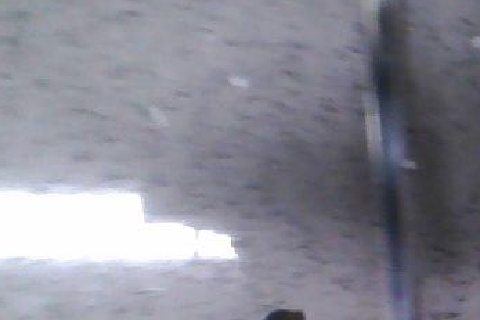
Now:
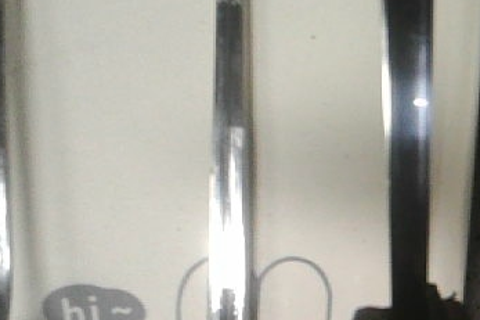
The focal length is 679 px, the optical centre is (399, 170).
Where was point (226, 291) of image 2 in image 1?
out of view
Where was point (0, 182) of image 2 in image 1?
out of view
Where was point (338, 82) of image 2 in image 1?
out of view
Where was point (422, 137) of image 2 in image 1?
moved
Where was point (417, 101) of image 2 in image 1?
moved
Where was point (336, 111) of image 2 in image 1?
out of view
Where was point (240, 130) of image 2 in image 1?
out of view
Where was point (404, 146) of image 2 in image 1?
moved
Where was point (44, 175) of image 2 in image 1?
out of view
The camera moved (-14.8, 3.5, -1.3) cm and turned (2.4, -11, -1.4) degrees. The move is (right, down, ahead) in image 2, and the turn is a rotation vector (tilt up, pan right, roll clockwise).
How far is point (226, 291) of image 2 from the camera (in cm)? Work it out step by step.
Match in image 1: out of view, so can't triangulate
Depth by eye ≈ 21.0 cm
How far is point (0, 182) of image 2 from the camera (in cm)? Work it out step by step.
Match in image 1: out of view, so can't triangulate
Depth by eye ≈ 20.8 cm
